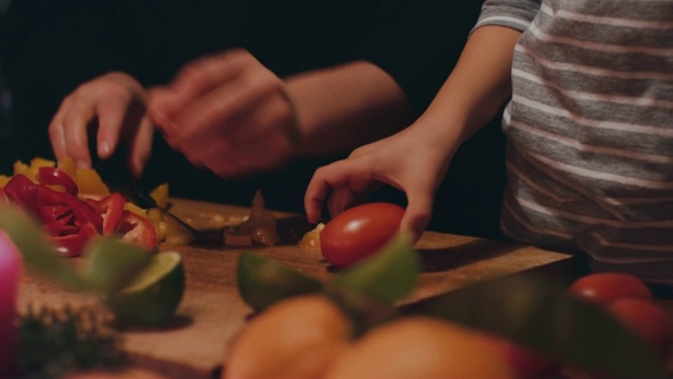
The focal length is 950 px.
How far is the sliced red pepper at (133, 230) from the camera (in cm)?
117.4
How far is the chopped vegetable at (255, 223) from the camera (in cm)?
126.1
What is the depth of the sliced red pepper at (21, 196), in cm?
112.1
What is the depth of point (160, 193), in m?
1.432
